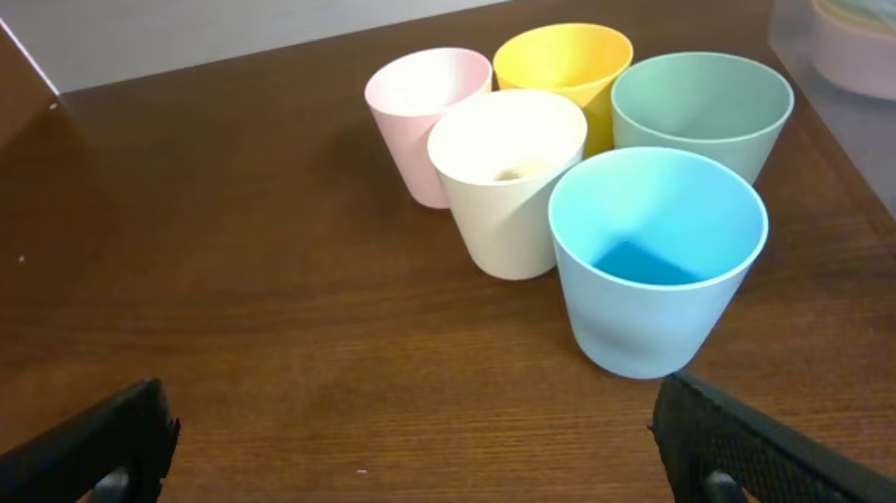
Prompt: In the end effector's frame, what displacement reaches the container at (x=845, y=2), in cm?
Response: Right by 25.4cm; up by 5.9cm; forward by 25.7cm.

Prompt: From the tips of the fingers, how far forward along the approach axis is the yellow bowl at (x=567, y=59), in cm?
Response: About 26.4cm.

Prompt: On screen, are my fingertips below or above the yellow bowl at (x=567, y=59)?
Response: Below.

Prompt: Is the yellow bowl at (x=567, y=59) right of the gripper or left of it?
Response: Right.

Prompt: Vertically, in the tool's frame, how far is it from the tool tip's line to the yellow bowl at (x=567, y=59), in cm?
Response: Up by 2.4cm.

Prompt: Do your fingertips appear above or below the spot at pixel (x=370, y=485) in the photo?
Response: Above.

